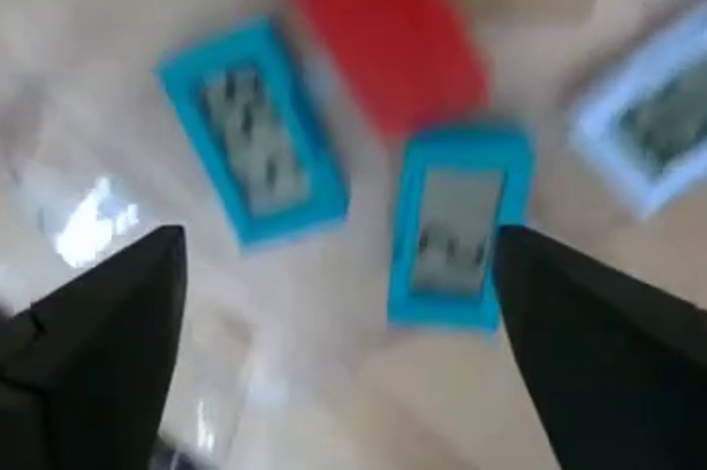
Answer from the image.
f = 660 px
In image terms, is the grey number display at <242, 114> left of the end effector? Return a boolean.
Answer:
True
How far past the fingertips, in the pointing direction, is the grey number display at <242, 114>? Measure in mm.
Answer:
84mm.
